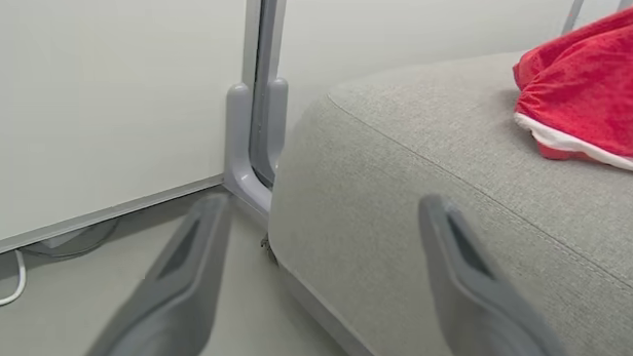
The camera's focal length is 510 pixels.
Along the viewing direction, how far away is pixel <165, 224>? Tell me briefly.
Close to 86.8 cm.
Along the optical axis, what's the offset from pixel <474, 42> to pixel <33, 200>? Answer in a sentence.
My estimate is -50.6 cm.
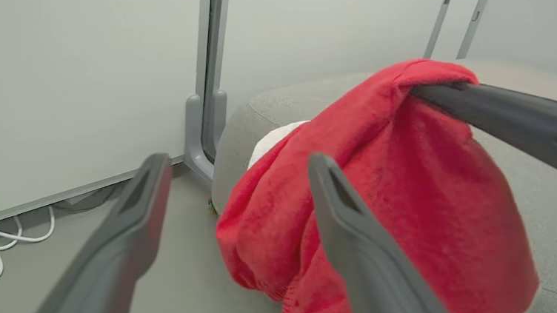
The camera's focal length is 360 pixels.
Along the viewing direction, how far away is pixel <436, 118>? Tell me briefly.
Close to 16.6 cm.
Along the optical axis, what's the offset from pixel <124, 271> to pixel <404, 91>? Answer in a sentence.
My estimate is 9.8 cm.
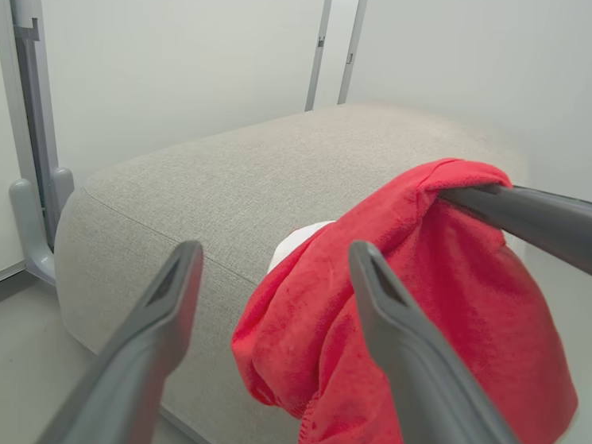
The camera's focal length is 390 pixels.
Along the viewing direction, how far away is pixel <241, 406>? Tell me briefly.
Close to 38.4 cm.
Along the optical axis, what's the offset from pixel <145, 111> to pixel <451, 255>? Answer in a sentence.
My estimate is -69.3 cm.
